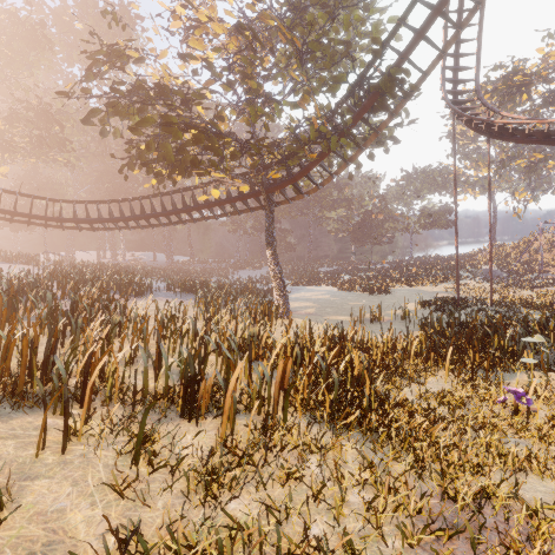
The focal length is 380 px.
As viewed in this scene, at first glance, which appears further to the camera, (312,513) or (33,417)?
(33,417)

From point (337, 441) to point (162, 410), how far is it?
2.98m

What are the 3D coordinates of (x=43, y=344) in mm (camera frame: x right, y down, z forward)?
(-6009, 1719, 9627)

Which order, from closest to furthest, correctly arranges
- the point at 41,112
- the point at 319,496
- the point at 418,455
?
the point at 319,496
the point at 418,455
the point at 41,112

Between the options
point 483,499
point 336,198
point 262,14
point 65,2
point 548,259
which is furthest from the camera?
point 336,198

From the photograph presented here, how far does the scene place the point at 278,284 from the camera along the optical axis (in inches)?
820

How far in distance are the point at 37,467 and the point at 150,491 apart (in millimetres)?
1441

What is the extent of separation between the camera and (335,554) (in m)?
3.61

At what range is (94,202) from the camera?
86.7 feet

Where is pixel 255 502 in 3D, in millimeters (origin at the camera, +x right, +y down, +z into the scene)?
(-256, 2555, 4308)

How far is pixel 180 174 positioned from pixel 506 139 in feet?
54.8

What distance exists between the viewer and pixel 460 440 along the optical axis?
680 centimetres

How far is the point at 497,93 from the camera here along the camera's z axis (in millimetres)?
40918

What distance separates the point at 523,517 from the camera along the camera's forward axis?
4402 mm

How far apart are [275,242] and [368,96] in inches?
334

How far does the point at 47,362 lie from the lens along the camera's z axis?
719cm

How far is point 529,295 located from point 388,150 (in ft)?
53.7

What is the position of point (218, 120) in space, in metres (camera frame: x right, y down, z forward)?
(-2.83, -7.50, 17.94)

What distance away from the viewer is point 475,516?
14.7ft

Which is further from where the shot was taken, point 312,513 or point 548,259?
point 548,259

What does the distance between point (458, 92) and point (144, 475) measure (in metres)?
27.6

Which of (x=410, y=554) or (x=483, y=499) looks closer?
(x=410, y=554)

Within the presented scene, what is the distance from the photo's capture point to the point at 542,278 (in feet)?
130
